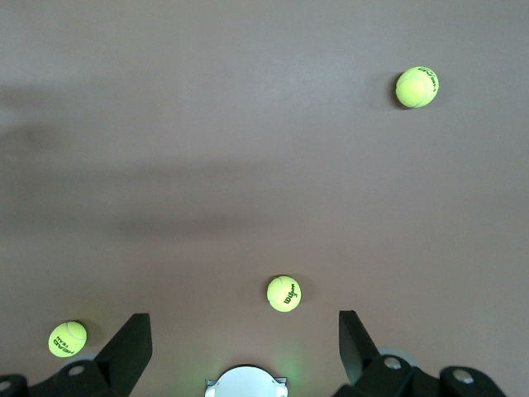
- breadth of the yellow tennis ball seen at (417, 84): 7 cm
- depth of the yellow tennis ball seen at (417, 84): 52 cm
